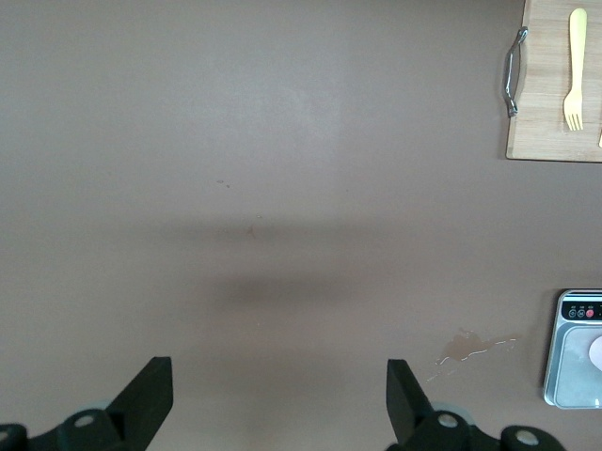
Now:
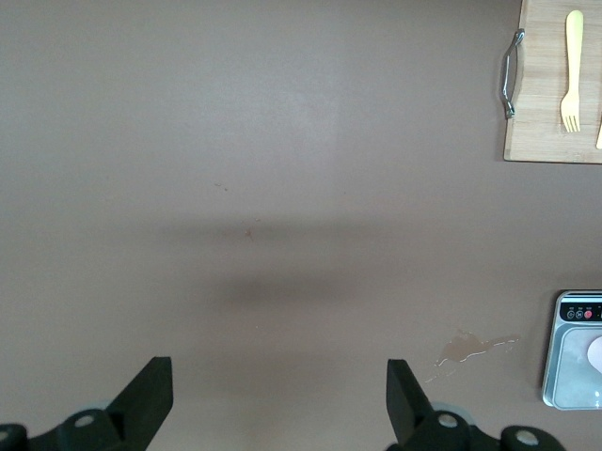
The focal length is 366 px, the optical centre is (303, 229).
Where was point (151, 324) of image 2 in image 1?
[153, 321]
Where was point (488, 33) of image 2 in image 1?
[491, 31]
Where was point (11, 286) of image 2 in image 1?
[13, 282]
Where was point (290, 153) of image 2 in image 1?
[292, 150]
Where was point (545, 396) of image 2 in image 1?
[546, 396]
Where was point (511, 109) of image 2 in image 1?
[514, 107]
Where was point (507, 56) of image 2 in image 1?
[510, 54]
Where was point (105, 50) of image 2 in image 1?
[108, 46]
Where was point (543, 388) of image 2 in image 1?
[544, 387]
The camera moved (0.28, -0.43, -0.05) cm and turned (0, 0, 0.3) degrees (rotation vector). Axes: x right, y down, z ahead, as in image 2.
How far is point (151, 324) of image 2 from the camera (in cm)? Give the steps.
Same point in image 1: (153, 321)
Lens distortion: small
Corrected for the turn = (153, 321) rotated by (0, 0, -0.3) degrees = (153, 322)
Disparity in x = 153 - 151 = 2 px, too small to triangulate
Depth ~ 55.2 cm
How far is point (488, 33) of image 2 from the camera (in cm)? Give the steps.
Same point in image 1: (491, 31)
Lens distortion: small
Corrected for the turn = (491, 31) rotated by (0, 0, -0.3) degrees = (490, 30)
Disparity in y = 30 - 33 = -3 px, too small to triangulate
Depth ~ 50.6 cm
